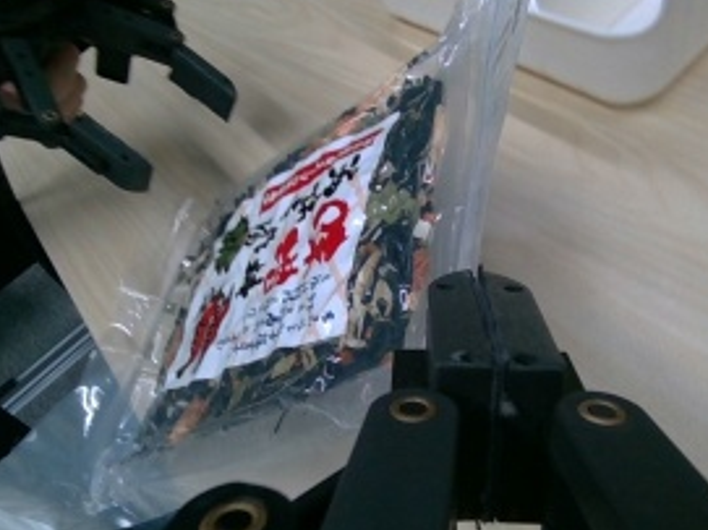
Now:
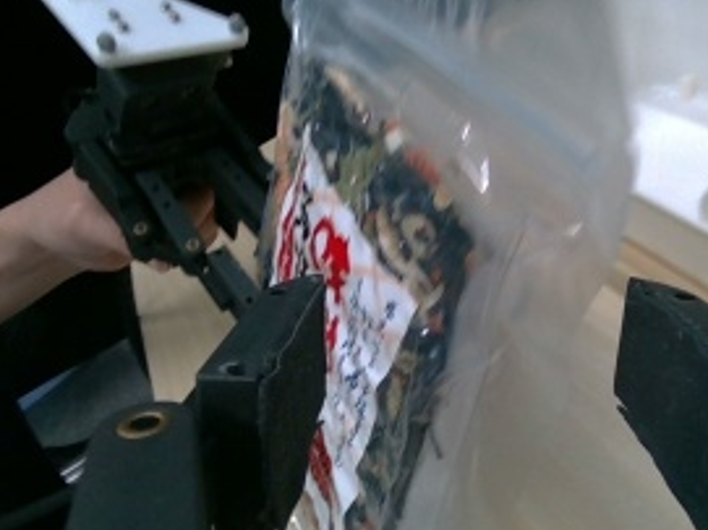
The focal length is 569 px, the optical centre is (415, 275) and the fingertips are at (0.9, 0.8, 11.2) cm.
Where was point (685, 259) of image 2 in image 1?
[533, 57]
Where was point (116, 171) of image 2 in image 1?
out of view
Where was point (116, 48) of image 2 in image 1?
out of view
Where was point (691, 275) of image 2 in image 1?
[539, 70]
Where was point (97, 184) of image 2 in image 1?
out of view
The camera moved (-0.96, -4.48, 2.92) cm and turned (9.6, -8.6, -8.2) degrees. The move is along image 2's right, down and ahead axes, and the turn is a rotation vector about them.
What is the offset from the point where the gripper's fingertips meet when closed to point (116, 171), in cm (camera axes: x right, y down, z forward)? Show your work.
In image 1: out of view, so can't triangulate
Depth by eye ≈ 25.7 cm
Right of the camera = (x - centre x) × depth / focal length = (116 - 415) × 25.7 / 569 = -13.5 cm
Down from the camera = (y - centre y) × depth / focal length = (171 - 275) × 25.7 / 569 = -4.7 cm
From the fingertips = (right, down, depth) - fingertips = (-13.5, -4.7, 25.7) - (0.9, 0.8, 11.2) = (-14.4, -5.5, 14.5) cm
Between the fingers? no
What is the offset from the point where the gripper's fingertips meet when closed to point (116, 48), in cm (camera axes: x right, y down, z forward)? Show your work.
In image 1: out of view, so can't triangulate
Depth by eye ≈ 21.9 cm
Right of the camera ≈ -11.6 cm
Down from the camera ≈ -8.9 cm
From the fingertips = (right, down, depth) - fingertips = (-11.6, -8.9, 21.9) - (0.9, 0.8, 11.2) = (-12.5, -9.7, 10.7) cm
Between the fingers? no
